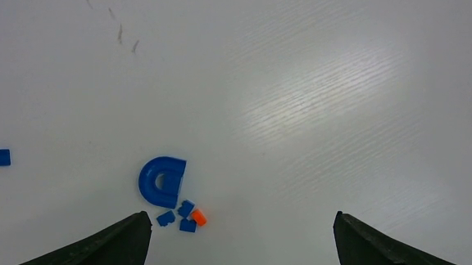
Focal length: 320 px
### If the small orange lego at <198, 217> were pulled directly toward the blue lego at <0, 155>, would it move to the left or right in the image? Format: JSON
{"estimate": "left"}

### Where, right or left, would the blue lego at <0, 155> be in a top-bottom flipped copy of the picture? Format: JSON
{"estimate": "left"}

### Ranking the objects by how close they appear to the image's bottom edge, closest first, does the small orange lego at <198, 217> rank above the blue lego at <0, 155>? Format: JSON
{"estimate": "yes"}

